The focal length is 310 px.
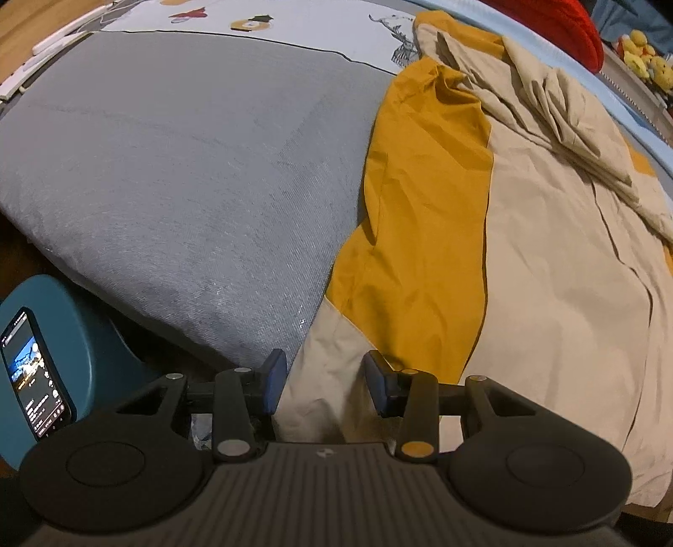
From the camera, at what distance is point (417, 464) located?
5.5 cm

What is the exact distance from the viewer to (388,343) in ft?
0.56

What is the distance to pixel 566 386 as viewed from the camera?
178 mm

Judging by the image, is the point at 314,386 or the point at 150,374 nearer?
the point at 314,386

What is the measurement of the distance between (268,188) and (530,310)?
8.58 inches

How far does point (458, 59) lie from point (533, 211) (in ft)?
0.74

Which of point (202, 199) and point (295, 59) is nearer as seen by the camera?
point (202, 199)

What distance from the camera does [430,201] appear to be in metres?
0.22

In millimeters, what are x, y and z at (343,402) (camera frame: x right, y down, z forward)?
(8, 67, 162)

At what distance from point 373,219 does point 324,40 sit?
32.0 centimetres

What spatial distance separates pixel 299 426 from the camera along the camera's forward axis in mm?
160

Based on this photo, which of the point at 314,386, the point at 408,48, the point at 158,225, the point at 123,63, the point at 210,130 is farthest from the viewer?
the point at 408,48

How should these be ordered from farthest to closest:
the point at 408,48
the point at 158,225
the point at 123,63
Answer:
the point at 408,48 > the point at 123,63 > the point at 158,225

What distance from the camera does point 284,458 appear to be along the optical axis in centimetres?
5.7

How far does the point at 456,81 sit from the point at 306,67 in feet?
0.56

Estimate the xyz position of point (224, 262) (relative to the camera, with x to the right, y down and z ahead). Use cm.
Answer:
(-7.0, -1.1, 20.3)

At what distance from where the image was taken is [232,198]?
222 millimetres

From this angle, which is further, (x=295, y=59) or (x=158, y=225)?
(x=295, y=59)

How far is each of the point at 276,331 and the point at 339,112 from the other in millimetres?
217

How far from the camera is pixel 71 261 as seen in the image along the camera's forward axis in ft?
0.61

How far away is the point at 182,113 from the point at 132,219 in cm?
12.6

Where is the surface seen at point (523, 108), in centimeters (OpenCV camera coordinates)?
(25.7, -22.6, 30.9)

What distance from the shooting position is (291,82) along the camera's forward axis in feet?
0.94
